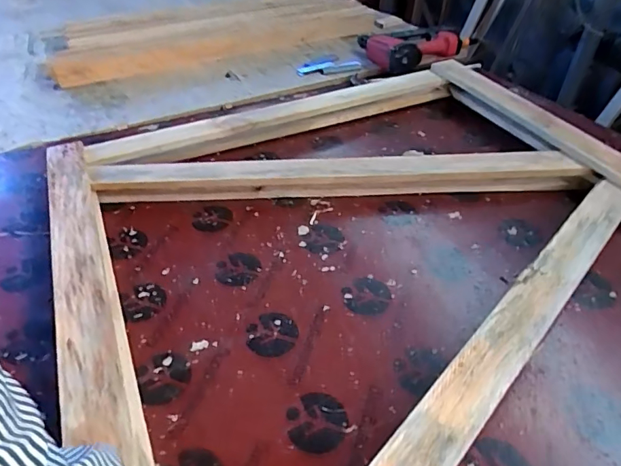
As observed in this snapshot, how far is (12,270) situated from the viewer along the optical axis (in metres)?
0.714

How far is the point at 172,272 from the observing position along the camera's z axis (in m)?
0.700

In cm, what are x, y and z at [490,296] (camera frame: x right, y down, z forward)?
(25.2, 8.9, 64.4)

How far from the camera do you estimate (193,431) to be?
517 mm

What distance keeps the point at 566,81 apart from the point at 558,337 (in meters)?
1.698

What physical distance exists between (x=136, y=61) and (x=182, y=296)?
1023 millimetres

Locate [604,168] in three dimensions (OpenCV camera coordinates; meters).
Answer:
(0.486, -0.106, 0.764)

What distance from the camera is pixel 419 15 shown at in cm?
224.5

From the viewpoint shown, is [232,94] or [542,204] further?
[232,94]

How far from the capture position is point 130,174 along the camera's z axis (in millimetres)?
833

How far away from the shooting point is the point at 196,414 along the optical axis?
0.531 meters

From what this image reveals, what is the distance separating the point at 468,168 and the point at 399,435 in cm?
49.2

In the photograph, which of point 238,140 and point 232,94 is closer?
point 238,140

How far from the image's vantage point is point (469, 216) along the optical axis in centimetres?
78.0

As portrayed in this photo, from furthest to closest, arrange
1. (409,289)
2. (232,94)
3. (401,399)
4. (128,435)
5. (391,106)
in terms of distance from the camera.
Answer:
1. (232,94)
2. (391,106)
3. (409,289)
4. (401,399)
5. (128,435)

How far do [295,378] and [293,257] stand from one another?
20.8cm

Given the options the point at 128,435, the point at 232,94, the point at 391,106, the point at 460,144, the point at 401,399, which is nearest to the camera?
the point at 128,435

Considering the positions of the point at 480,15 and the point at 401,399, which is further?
the point at 480,15

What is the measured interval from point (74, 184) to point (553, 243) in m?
0.769

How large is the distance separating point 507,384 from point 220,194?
1.806 feet

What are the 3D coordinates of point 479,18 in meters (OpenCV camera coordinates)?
(0.678, -0.864, 1.853)

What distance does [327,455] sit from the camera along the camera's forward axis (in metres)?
0.494

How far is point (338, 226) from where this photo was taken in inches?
30.41
